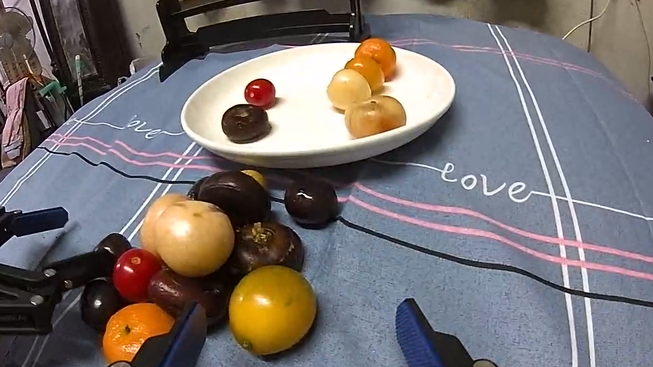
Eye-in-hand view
- Which way in the image should the orange near (137,322) be dragged so it ends up nearer the yellow fruit near (273,301), left or right?
= right
- Suppose the yellow fruit near (273,301) was accidentally set down in the orange near (137,322)'s spot. To return it, should it go left or right in this view?
= right
